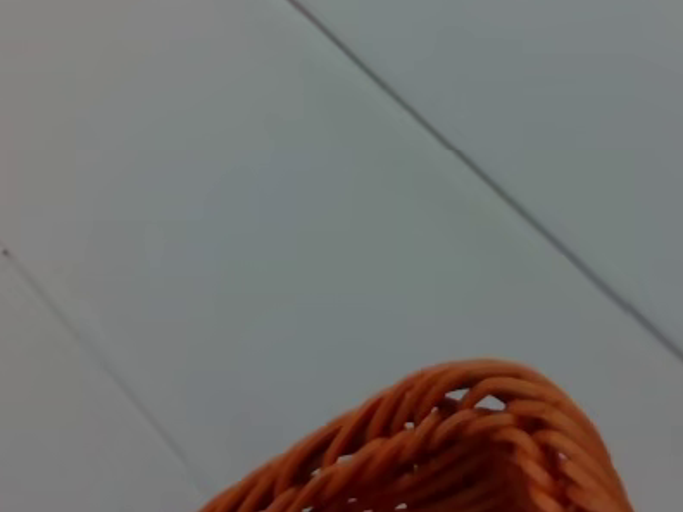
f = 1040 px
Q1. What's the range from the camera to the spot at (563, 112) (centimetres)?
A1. Roughly 44.0 centimetres.

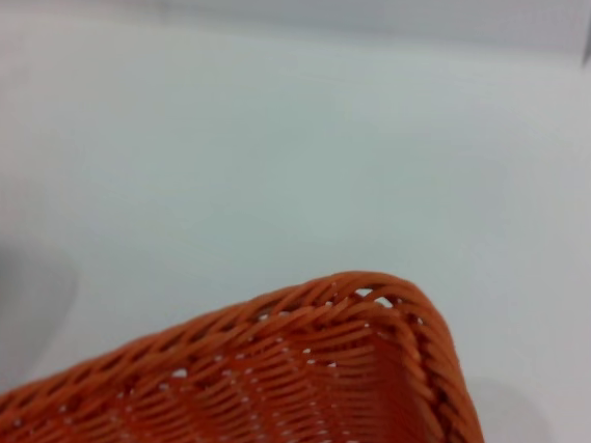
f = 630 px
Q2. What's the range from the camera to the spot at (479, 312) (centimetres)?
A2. Roughly 37.2 centimetres.

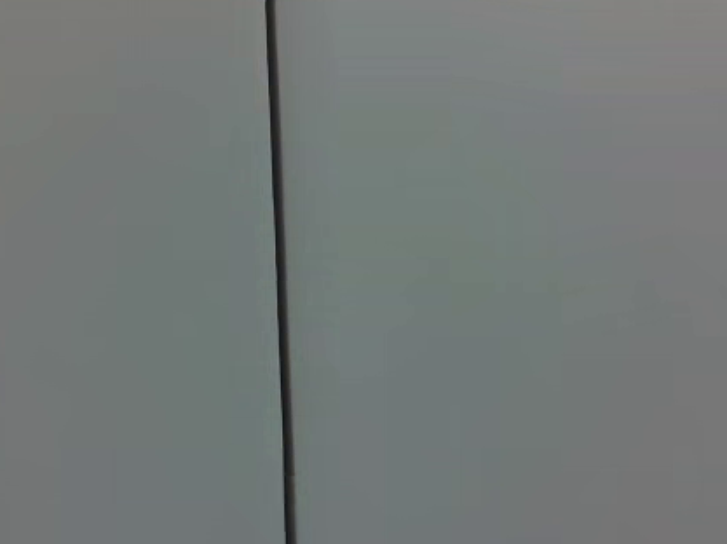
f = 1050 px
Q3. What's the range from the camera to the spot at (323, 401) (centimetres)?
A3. Roughly 34.9 centimetres.

